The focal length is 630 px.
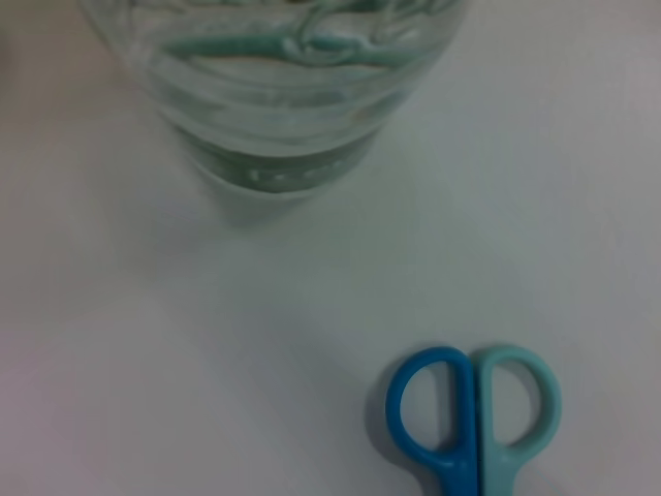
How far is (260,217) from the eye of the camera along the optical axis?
7.55 inches

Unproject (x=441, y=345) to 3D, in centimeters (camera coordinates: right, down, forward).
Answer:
(3.6, 2.9, 19.4)

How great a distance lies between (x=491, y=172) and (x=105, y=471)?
14.7cm

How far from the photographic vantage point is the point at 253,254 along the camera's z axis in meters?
0.191

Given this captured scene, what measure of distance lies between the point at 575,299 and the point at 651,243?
0.030 meters

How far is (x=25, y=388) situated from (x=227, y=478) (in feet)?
0.213

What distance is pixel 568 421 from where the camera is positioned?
0.196 m

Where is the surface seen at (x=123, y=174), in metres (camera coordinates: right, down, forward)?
(-0.060, -0.023, 0.190)

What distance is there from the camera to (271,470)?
190 millimetres

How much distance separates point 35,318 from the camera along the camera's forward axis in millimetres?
187

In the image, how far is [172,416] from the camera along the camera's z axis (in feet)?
0.618

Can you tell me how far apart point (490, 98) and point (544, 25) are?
0.095 feet

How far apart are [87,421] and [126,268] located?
0.152 feet

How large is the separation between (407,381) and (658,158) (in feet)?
0.347

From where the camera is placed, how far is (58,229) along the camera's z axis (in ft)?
0.617

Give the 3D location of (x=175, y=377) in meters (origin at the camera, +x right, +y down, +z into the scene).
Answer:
(-0.044, 0.038, 0.189)

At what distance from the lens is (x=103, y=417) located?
187 mm

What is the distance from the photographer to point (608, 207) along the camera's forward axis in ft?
0.651
